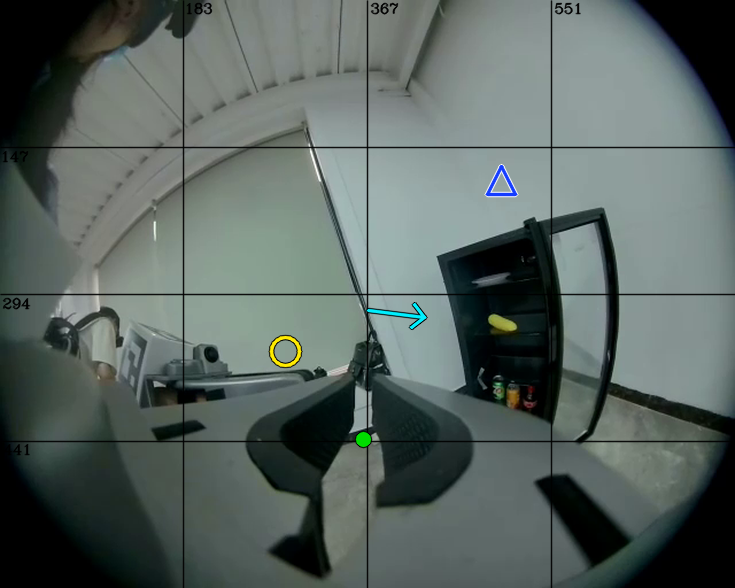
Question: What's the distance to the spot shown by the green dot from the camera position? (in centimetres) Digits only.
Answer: 102.2

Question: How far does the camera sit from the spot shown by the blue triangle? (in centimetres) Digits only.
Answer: 85.4

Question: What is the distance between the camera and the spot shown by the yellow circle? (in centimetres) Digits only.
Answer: 120.2

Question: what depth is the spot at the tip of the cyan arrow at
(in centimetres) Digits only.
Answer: 108.6

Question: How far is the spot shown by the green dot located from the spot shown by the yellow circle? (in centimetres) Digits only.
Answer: 86.5

